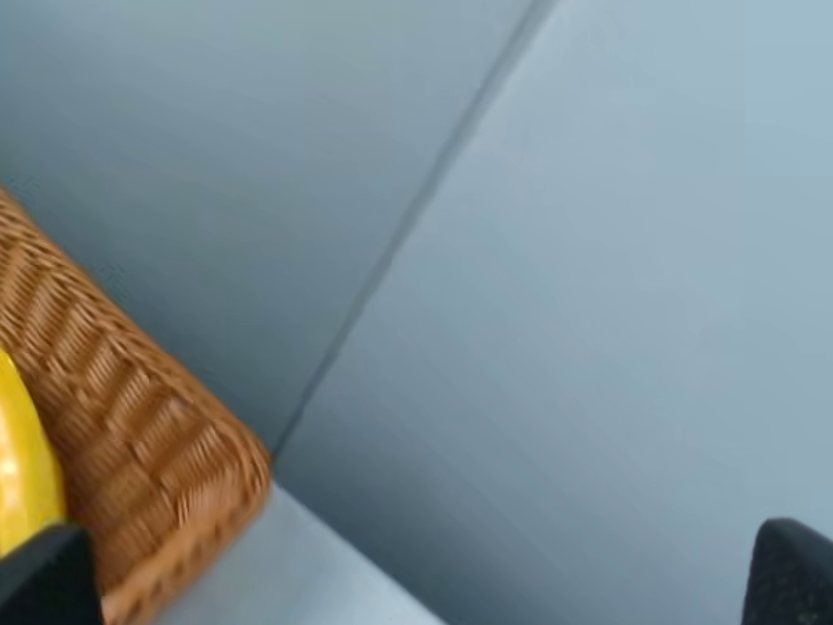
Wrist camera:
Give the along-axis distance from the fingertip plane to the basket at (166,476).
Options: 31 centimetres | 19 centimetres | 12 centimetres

31 centimetres

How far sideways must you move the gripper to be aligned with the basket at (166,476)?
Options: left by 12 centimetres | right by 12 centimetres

left by 12 centimetres

